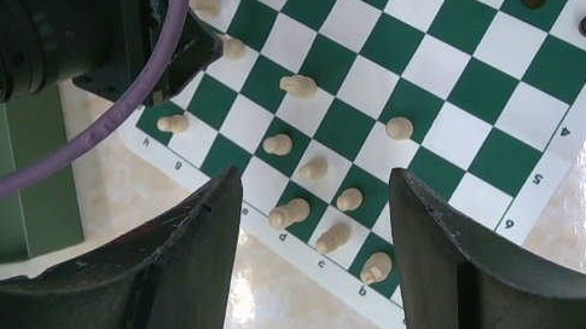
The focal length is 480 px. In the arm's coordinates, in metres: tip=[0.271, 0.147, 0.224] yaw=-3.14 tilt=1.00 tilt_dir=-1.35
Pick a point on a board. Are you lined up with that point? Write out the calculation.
Board: pixel (500, 85)
Spot straight below the gripper: (409, 167)
Gap right in the image ≈ 0.065 m
Gap up in the image ≈ 0.058 m
Image right, in the arm's axes = (cos(yaw), sin(yaw)) = (cos(-3.14), sin(-3.14)) = (-1.000, -0.002)
Image up, in the arm's axes = (-sin(yaw), cos(yaw)) = (0.002, -1.000)
Move = gap right * image right + gap up * image up = 0.065 * (-1.000, -0.002) + 0.058 * (0.002, -1.000) = (-0.065, -0.058) m
Goal = tip + move = (0.271, 0.147) + (-0.065, -0.058) = (0.206, 0.089) m
Distance to move = sqrt((-0.065)^2 + (-0.058)^2) = 0.087 m
Lined up (within 0.02 m)? 0.087 >= 0.02, so no
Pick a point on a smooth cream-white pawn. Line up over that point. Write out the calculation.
Smooth cream-white pawn: pixel (178, 122)
Spot straight below the gripper: (409, 167)
Gap right in the image ≈ -0.189 m
Gap up in the image ≈ 0.035 m
Image right, in the arm's axes = (cos(yaw), sin(yaw)) = (cos(-3.14), sin(-3.14)) = (-1.000, -0.002)
Image up, in the arm's axes = (-sin(yaw), cos(yaw)) = (0.002, -1.000)
Move = gap right * image right + gap up * image up = -0.189 * (-1.000, -0.002) + 0.035 * (0.002, -1.000) = (0.189, -0.035) m
Goal = tip + move = (0.271, 0.147) + (0.189, -0.035) = (0.460, 0.112) m
Distance to move = sqrt(0.189^2 + (-0.035)^2) = 0.192 m
Lined up before the move (within 0.02 m)? 0.192 >= 0.02, so no
